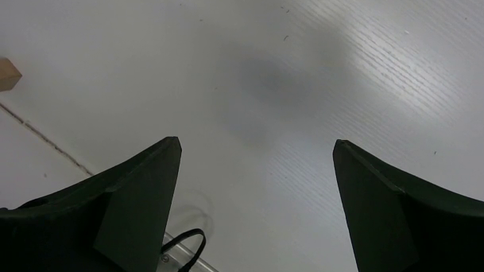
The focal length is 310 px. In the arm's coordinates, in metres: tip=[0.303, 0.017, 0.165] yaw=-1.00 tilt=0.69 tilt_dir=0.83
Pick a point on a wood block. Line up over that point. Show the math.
Wood block: at (9, 74)
Where the gripper would land: (293, 90)
Gap right in the picture ≈ -0.349 m
Gap up in the picture ≈ 0.014 m
Picture right, in the arm's axes = (cos(yaw), sin(yaw)) = (cos(-1.00), sin(-1.00)) = (0.540, -0.841)
Picture up, in the arm's axes = (-sin(yaw), cos(yaw)) = (0.841, 0.540)
Move = gap right × picture right + gap up × picture up = -0.349 × (0.540, -0.841) + 0.014 × (0.841, 0.540) = (-0.177, 0.301) m
New position = tip + move = (0.303, 0.017) + (-0.177, 0.301) = (0.126, 0.318) m
Distance to move = √((-0.177)² + 0.301²) = 0.349 m
Lined up to begin with (within 0.02 m)? 0.349 ≥ 0.02, so no
